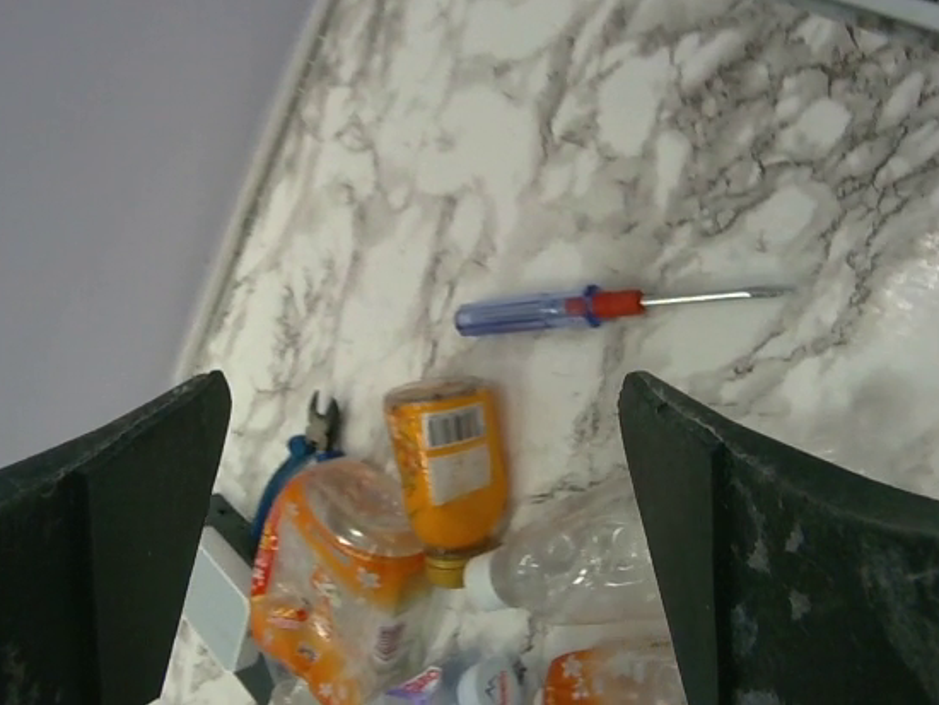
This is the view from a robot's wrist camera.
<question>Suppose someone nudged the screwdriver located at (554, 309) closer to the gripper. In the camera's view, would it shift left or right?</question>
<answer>left</answer>
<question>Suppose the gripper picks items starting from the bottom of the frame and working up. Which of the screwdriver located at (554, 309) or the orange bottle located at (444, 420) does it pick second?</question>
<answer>the screwdriver</answer>
